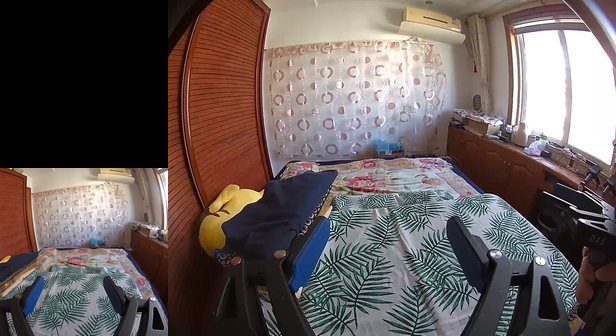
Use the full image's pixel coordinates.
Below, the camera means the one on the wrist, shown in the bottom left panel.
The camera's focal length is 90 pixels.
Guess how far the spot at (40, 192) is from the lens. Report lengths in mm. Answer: Approximately 1688 mm.
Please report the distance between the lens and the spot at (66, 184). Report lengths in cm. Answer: Around 164 cm.
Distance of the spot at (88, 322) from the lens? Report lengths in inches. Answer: The camera is 8 in from the spot at (88, 322).
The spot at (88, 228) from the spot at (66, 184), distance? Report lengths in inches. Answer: ~46 in
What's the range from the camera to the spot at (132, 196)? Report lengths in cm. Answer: 162 cm, roughly.
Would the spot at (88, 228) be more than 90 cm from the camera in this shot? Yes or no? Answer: yes
